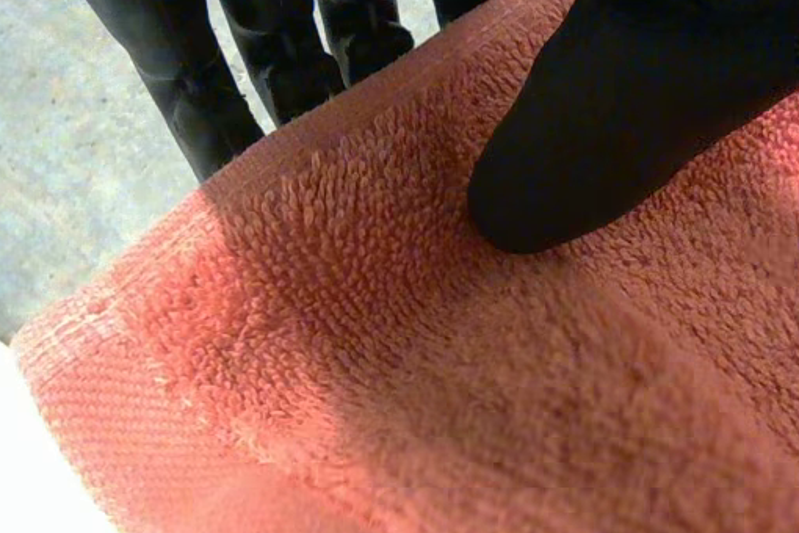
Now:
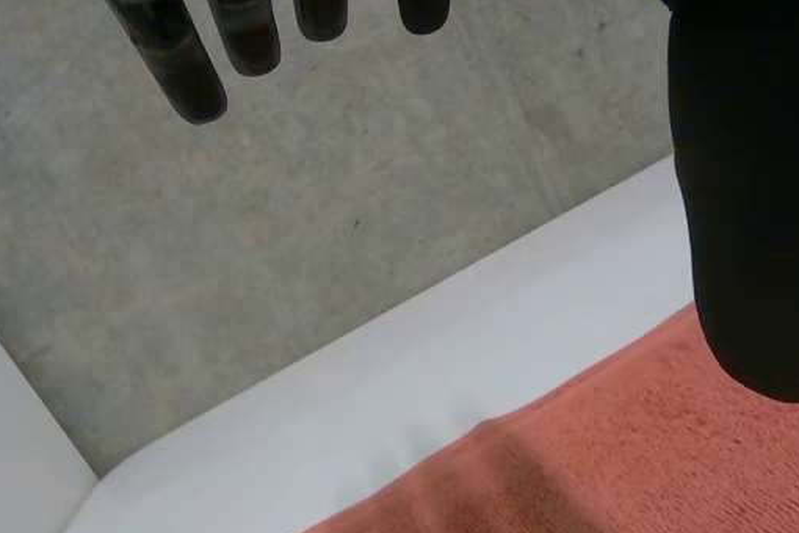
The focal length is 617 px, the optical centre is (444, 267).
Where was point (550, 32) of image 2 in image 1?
out of view
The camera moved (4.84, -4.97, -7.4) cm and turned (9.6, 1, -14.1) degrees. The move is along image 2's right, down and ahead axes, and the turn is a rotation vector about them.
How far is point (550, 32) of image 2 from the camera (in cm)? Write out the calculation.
Match in image 1: out of view, so can't triangulate
Depth ≈ 67.4 cm
